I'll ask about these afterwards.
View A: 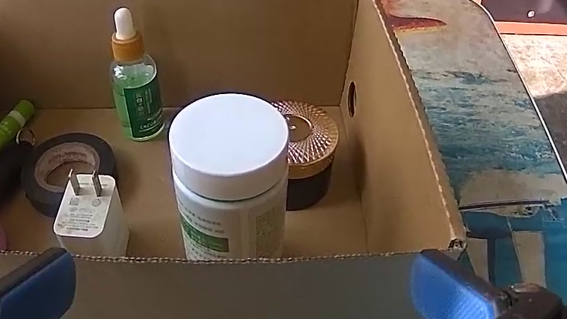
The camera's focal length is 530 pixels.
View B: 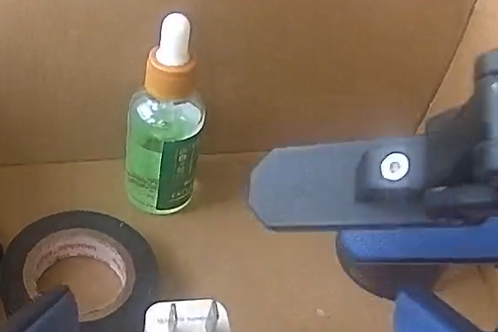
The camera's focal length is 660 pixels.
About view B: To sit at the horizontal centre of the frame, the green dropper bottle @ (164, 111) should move right.
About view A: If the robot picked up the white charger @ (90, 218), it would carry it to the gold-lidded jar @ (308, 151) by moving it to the right in the frame.
